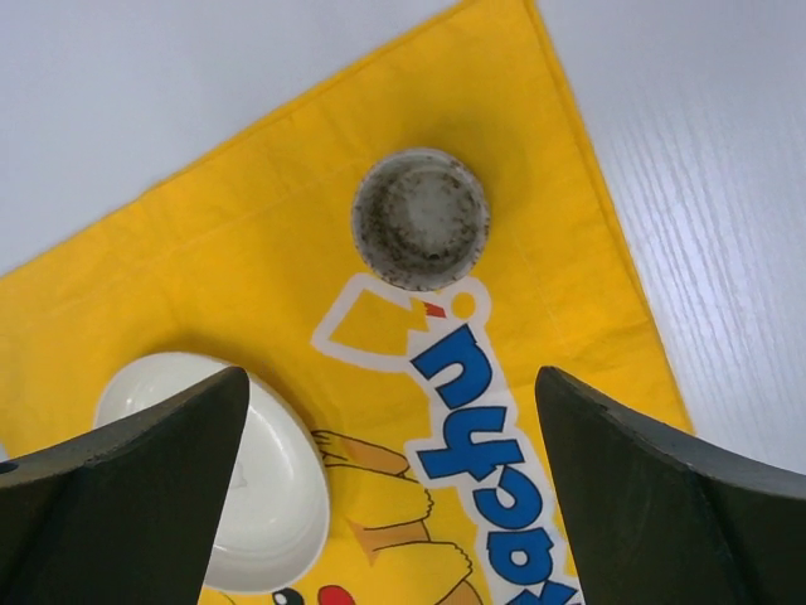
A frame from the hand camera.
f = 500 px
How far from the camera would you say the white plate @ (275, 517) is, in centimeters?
~38 centimeters
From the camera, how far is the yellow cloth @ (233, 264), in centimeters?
~33 centimeters
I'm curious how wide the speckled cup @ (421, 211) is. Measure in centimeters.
~7 centimeters
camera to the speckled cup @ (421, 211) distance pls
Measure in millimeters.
~281 millimeters
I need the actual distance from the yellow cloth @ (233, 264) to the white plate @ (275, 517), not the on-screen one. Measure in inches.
~8 inches
